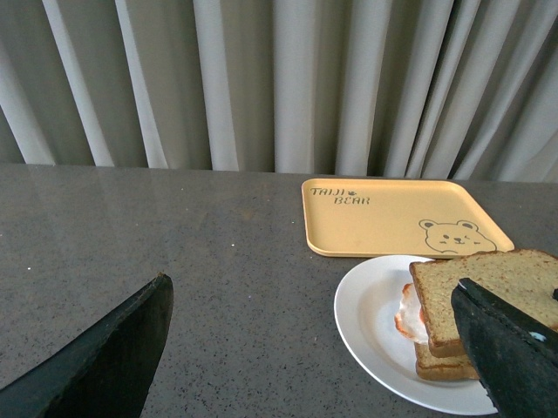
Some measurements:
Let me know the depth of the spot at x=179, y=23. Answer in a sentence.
From where the picture was taken, the spot at x=179, y=23 is about 59 cm away.
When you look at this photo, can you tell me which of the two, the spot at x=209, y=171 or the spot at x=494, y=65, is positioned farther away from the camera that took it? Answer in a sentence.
Of the spot at x=209, y=171 and the spot at x=494, y=65, the camera is farther from the spot at x=209, y=171.
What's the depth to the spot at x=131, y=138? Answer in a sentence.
From where the picture was taken, the spot at x=131, y=138 is about 72 cm away.
